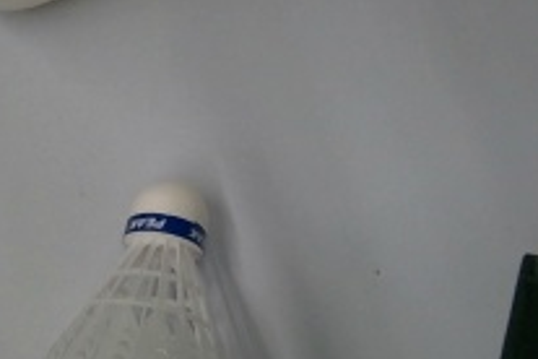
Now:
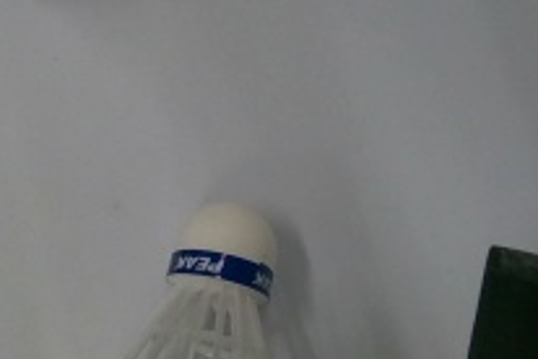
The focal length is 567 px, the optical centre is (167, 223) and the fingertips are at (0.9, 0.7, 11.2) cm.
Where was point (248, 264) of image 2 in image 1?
[184, 222]
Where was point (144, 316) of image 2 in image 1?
[102, 274]
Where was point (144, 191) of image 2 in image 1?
[102, 179]
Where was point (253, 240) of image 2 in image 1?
[188, 206]
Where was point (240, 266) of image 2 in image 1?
[178, 224]
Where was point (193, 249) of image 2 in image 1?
[142, 213]
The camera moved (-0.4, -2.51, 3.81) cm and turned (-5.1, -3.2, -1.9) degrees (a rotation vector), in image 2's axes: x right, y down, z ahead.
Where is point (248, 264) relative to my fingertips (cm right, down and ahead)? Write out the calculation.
Same point in image 1: (184, 222)
Lens distortion: small
With the camera's turn undone = (184, 222) rotated by (5.1, 3.2, 1.9) degrees = (217, 172)
Parallax in y = 172 − 264 = -92 px
Pixels from centre = 172 − 223 = -51 px
Depth = (focal length × move down − pixels from centre × move ahead) ÷ parallax = (567 × (-2.51) − (-51) × 3.81) ÷ (-92) = (-1423.17 − (-194.31)) ÷ (-92) = -1228.86 ÷ (-92) = 13.4 cm
Right of the camera = (x − centre x) × depth ÷ focal length = (248 − 167) × 13.4 ÷ 567 = 1.9 cm
Down from the camera = (y − centre y) × depth ÷ focal length = (264 − 223) × 13.4 ÷ 567 = 1.0 cm
Offset = (right, down, depth) − fingertips = (1.9, 1.0, 13.4) − (0.9, 0.7, 11.2) = (1.0, 0.3, 2.2) cm
Would the fingertips close on that exact spot? no
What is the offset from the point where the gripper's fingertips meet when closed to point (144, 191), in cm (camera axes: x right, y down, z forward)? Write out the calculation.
Same point in image 1: (102, 179)
Lens distortion: small
With the camera's turn undone = (102, 179) rotated by (5.1, 3.2, 1.9) degrees = (136, 126)
Parallax in y = 126 − 191 = -65 px
Pixels from centre = 126 − 223 = -97 px
Depth = (focal length × move down − pixels from centre × move ahead) ÷ parallax = (567 × (-2.51) − (-97) × 3.81) ÷ (-65) = (-1423.17 − (-369.57)) ÷ (-65) = -1053.6 ÷ (-65) = 16.2 cm
Right of the camera = (x − centre x) × depth ÷ focal length = (144 − 167) × 16.2 ÷ 567 = -0.7 cm
Down from the camera = (y − centre y) × depth ÷ focal length = (191 − 223) × 16.2 ÷ 567 = -0.9 cm
Offset = (right, down, depth) − fingertips = (-0.7, -0.9, 16.2) − (0.9, 0.7, 11.2) = (-1.6, -1.6, 5.0) cm
Would the fingertips close on that exact spot? no
